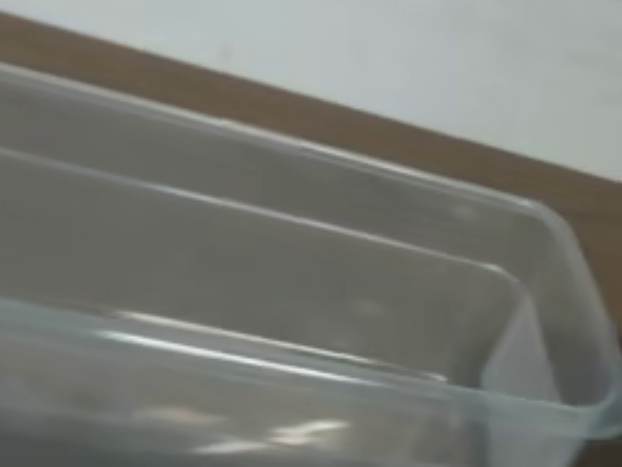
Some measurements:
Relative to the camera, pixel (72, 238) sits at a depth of 13.8 in.
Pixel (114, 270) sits 14.1 in from the camera.
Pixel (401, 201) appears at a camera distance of 13.0 in.
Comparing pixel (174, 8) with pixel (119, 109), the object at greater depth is pixel (174, 8).
